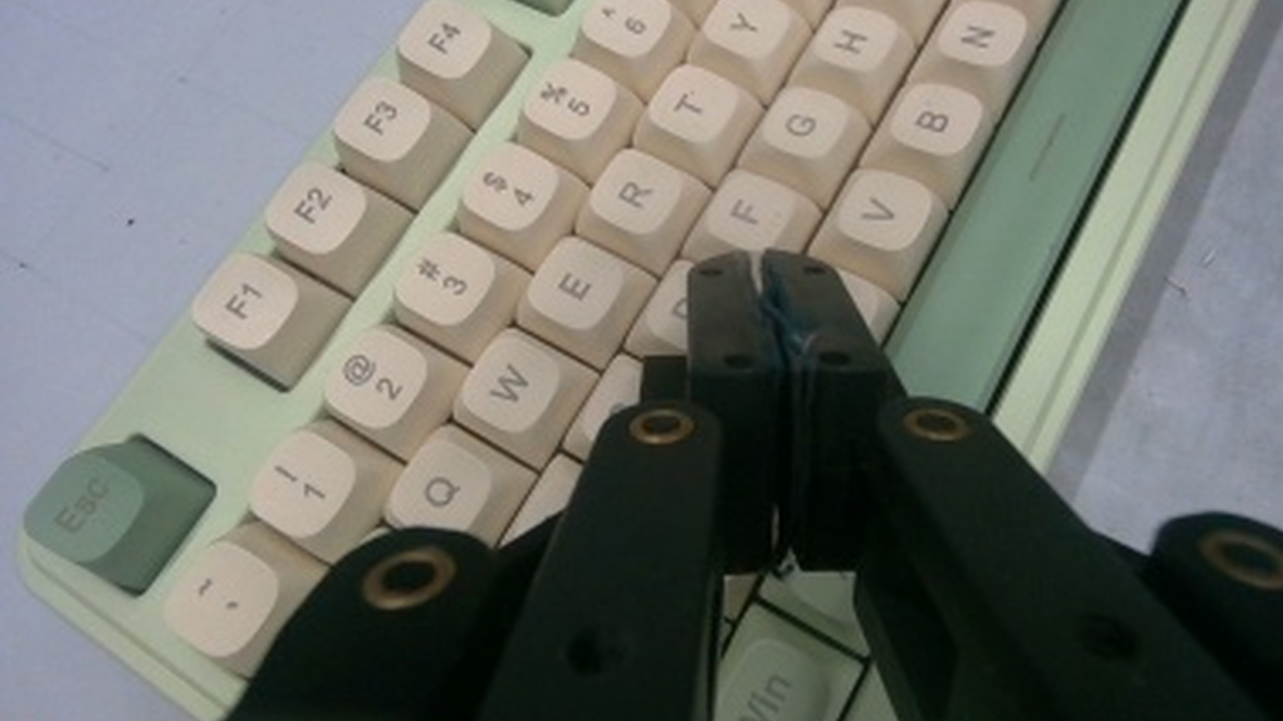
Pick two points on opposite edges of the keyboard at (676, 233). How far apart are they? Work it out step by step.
Physical size ≈ 20.2 cm
Endpoints: (113, 408), (1225, 63)
Size in pixels = √((1225 − 113)² + (408 − 63)²) = 1164 px
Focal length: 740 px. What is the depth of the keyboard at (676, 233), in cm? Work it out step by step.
Depth = focal length × physical size / size in pixels = 740 × 20.2 / 1164 = 12.8 cm
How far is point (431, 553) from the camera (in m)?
0.06
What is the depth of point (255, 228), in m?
0.13
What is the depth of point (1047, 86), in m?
0.12
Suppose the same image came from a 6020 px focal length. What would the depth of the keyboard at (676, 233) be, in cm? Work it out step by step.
Depth = focal length × physical size / size in pixels = 6020 × 20.2 / 1164 = 104.5 cm
